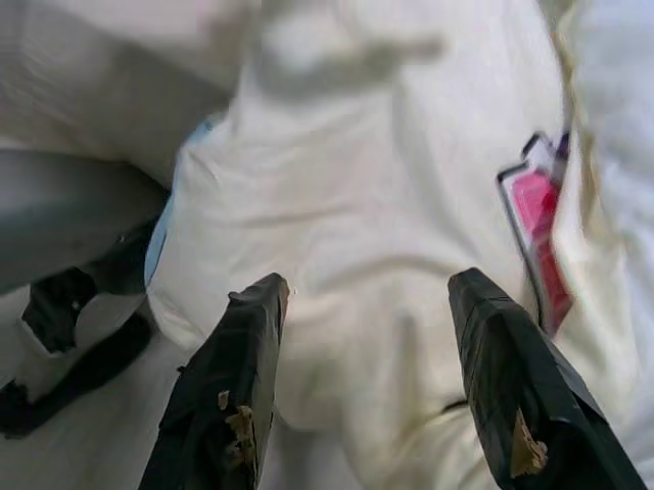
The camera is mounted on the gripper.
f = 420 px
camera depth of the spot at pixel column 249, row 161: 16.7 centimeters
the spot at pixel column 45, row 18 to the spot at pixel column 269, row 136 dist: 15.5 centimeters
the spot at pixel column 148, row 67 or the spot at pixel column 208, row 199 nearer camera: the spot at pixel column 208, row 199
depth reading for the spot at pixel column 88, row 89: 24.3 centimeters
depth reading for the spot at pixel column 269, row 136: 16.8 centimeters
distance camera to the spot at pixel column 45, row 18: 21.9 centimeters
